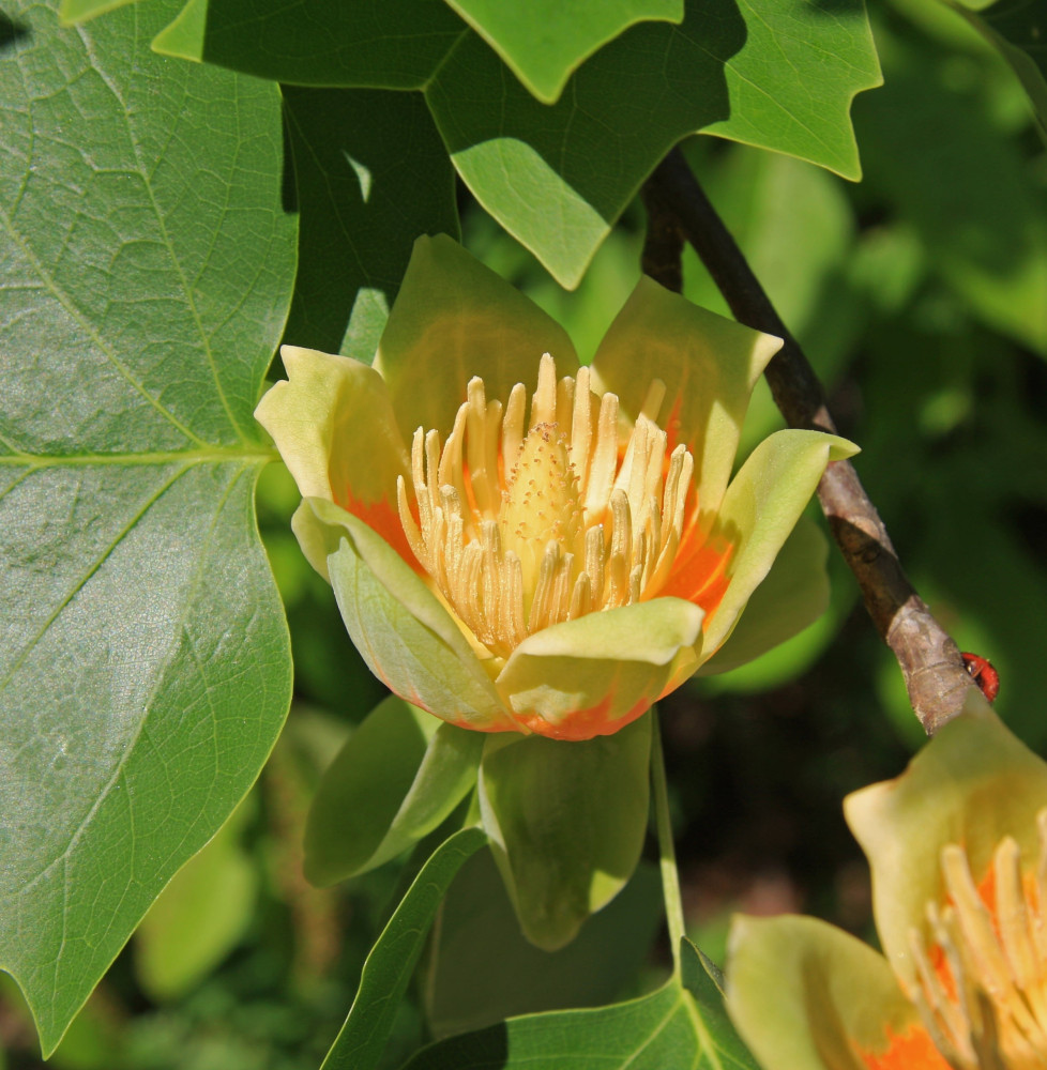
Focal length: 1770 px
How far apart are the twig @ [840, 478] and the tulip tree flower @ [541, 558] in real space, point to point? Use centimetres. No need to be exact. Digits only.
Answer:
3
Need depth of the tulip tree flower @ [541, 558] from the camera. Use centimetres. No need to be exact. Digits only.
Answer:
18
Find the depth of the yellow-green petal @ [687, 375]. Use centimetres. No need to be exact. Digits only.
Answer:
18
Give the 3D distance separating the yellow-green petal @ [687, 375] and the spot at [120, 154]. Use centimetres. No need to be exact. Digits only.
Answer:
6
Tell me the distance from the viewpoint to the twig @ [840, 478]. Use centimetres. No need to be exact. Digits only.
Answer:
18
